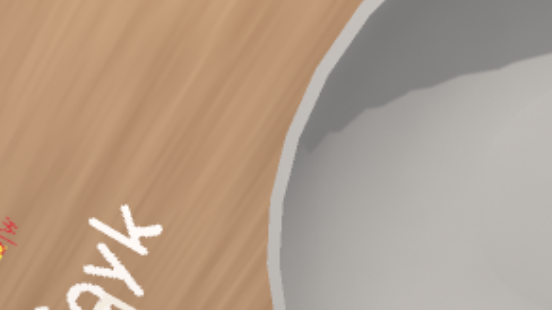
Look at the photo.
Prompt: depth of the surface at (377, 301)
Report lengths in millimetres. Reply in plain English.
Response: Looks like 197 millimetres.

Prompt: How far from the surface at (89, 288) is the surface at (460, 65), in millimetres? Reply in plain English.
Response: approx 134 millimetres

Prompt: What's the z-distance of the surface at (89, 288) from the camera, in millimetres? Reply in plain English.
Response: 224 millimetres from the camera.

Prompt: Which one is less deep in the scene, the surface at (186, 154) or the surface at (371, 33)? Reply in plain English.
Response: I'd say the surface at (371, 33).

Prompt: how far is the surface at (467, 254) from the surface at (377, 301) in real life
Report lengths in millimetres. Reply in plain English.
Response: 32 millimetres

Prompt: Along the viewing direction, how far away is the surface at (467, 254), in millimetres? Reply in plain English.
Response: The depth is 202 millimetres.

